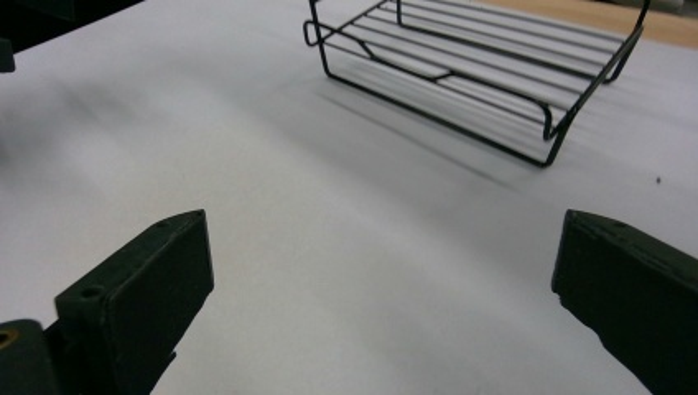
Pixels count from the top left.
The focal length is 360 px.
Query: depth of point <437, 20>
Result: Approximately 36.1 cm.
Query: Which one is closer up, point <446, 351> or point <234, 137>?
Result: Point <446, 351>.
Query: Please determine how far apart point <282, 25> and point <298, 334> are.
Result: Approximately 35.0 cm.
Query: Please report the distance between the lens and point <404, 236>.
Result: Approximately 20.4 cm.
